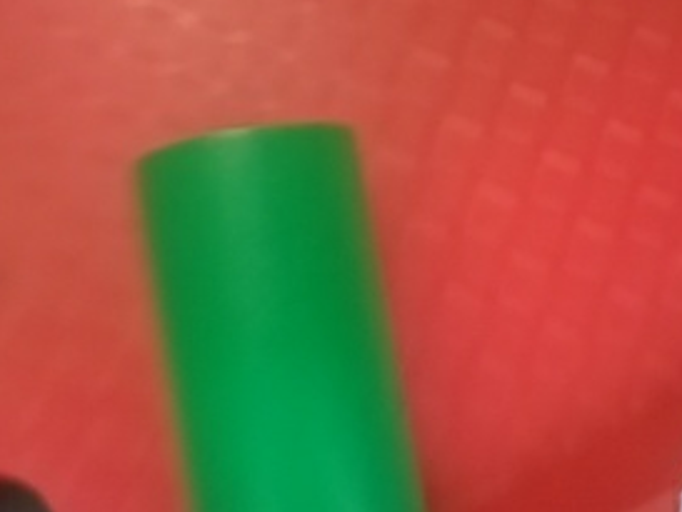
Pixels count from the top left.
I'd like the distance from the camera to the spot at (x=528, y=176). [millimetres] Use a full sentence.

From the viewpoint of this photo, the spot at (x=528, y=176) is 126 millimetres away.

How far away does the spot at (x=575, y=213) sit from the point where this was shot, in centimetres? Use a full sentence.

The camera is separated from the spot at (x=575, y=213) by 12.6 centimetres.

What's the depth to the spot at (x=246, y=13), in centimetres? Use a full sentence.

The spot at (x=246, y=13) lies at roughly 12.6 centimetres from the camera.

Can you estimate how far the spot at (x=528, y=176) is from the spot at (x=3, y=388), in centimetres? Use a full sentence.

Measured point to point, the spot at (x=3, y=388) and the spot at (x=528, y=176) are 8.4 centimetres apart.

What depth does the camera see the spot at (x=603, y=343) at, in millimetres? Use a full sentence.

The spot at (x=603, y=343) is at a depth of 124 millimetres.

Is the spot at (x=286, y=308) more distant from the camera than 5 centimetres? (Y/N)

Y.

